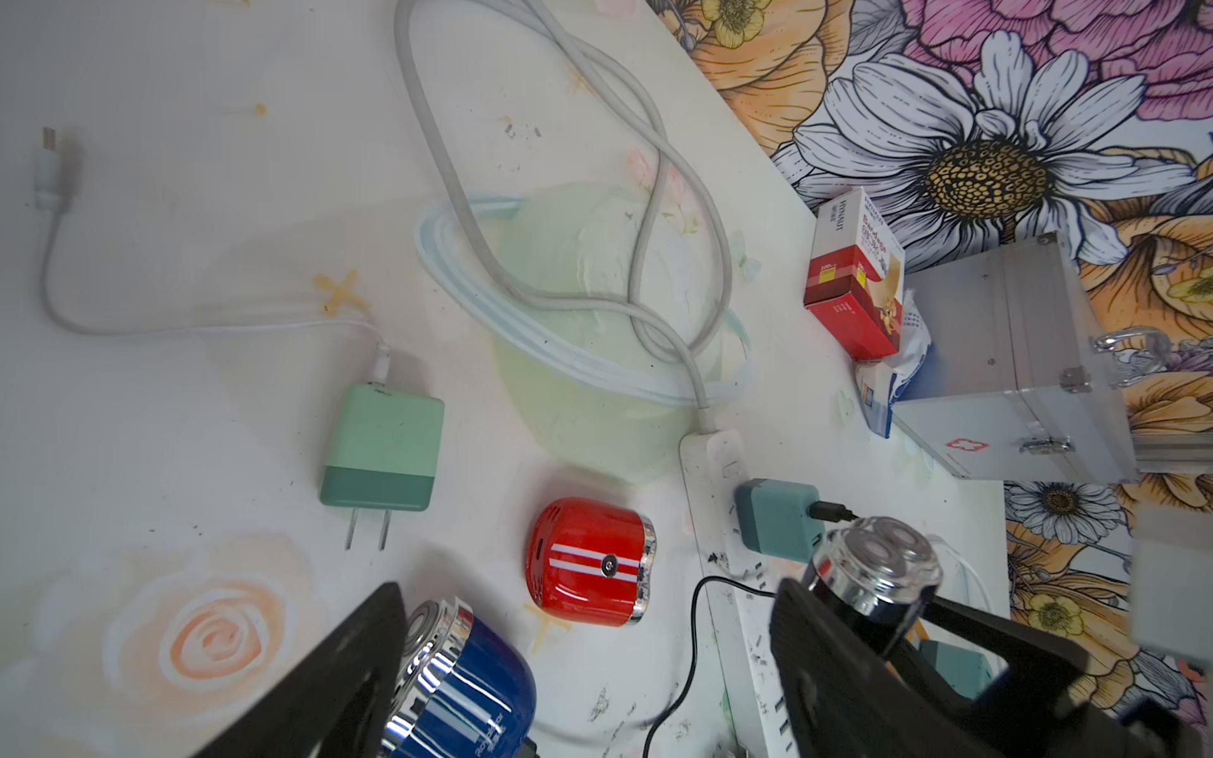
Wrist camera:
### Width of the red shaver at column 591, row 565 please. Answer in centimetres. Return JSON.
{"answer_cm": 6.6}

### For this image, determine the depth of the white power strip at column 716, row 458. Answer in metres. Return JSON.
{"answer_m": 0.286}

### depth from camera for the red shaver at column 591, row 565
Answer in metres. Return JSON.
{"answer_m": 0.212}

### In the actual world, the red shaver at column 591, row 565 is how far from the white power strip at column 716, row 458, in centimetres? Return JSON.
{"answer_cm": 11.7}

